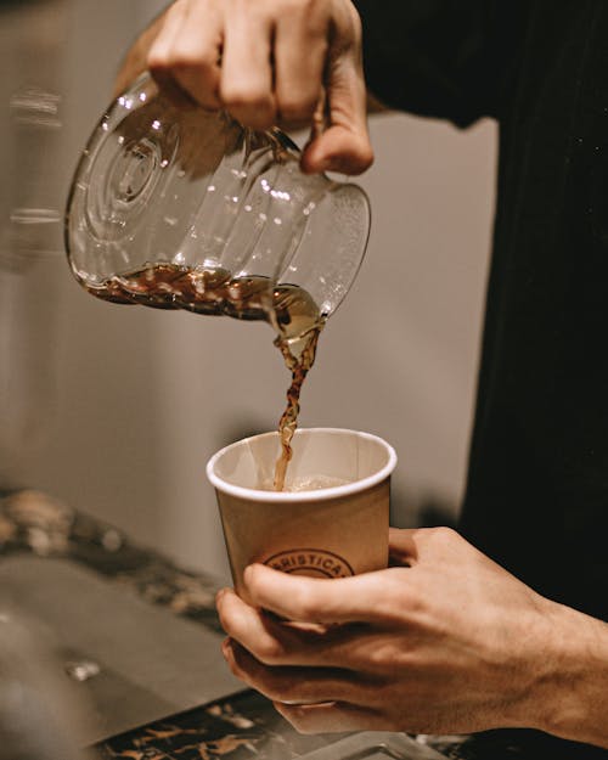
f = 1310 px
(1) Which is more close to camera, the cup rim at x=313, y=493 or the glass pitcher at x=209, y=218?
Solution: the cup rim
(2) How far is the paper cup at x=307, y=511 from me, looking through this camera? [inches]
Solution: ~20.8 inches
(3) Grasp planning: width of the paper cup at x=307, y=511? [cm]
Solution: ~7.1 centimetres
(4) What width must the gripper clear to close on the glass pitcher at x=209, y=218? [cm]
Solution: ~8.8 centimetres
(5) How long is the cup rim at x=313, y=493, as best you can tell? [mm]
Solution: ~75 millimetres
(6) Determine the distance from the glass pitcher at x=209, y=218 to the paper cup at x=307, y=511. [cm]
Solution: ~15.7 centimetres
